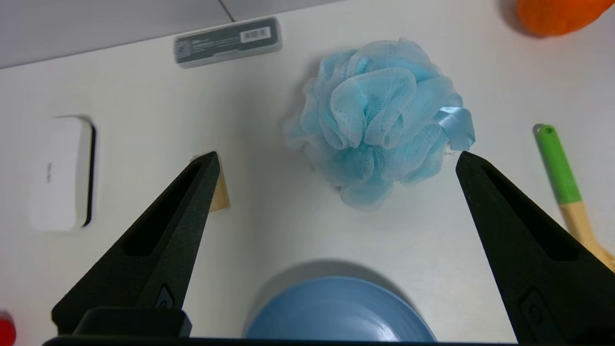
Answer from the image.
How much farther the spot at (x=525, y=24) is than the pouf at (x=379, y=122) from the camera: 8.8 cm.
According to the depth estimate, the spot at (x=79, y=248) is 37.0 cm from the camera.
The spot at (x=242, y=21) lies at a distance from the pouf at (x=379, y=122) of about 24.0 cm.
